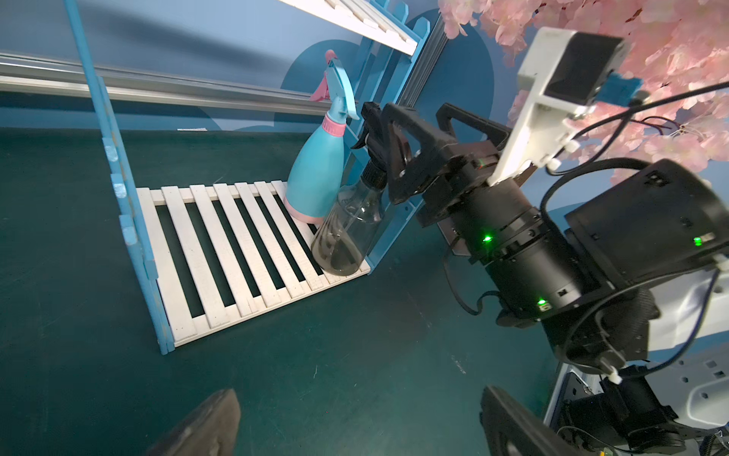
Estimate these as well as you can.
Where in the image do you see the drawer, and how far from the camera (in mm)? I don't see the drawer anywhere in the frame.
how far apart the dark smoky container located at (346,233) and the spot at pixel (615,433)
Use a full sentence. The distance from the dark smoky container located at (346,233) to the spot at pixel (615,433) is 468 mm.
